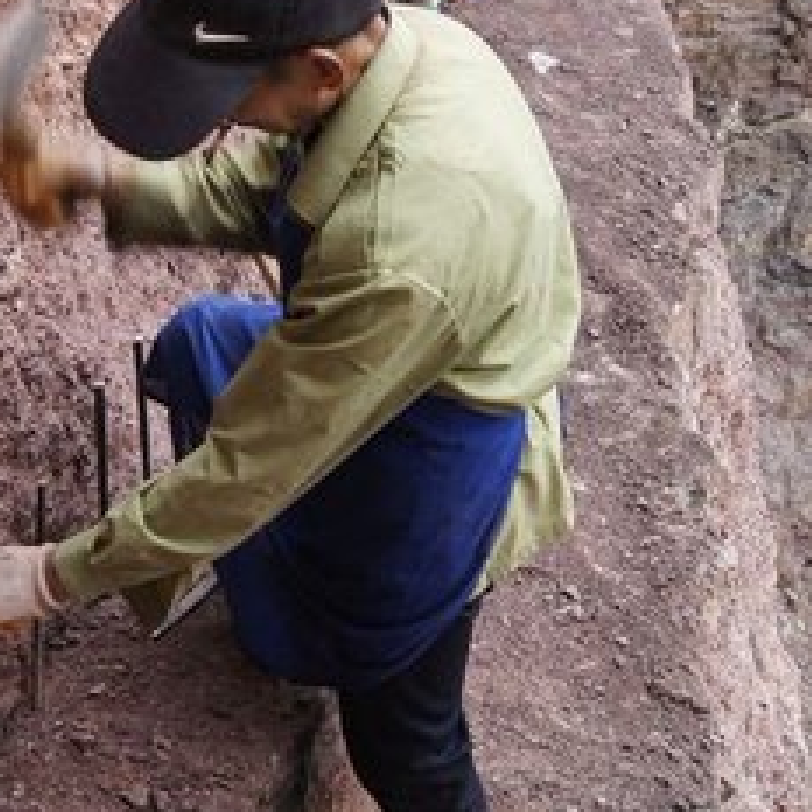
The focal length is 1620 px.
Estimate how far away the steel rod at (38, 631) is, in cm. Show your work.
Opposite edges: (45, 481), (32, 711)
Physical size ~ 39.0 cm
Size in pixels = sqrt((45 - 32)**2 + (711 - 481)**2) = 230 px
Depth = focal length * physical size / size in pixels = 1620 * 39.0 / 230 = 274.7 cm
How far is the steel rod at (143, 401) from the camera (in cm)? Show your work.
Opposite edges: (140, 340), (148, 479)
Physical size ~ 25.2 cm
Size in pixels = sqrt((148 - 140)**2 + (479 - 340)**2) = 139 px
Depth = focal length * physical size / size in pixels = 1620 * 25.2 / 139 = 293.7 cm
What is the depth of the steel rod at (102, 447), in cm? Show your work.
Opposite edges: (99, 382), (104, 512)
Physical size ~ 22.9 cm
Size in pixels = sqrt((104 - 99)**2 + (512 - 382)**2) = 130 px
Depth = focal length * physical size / size in pixels = 1620 * 22.9 / 130 = 285.4 cm
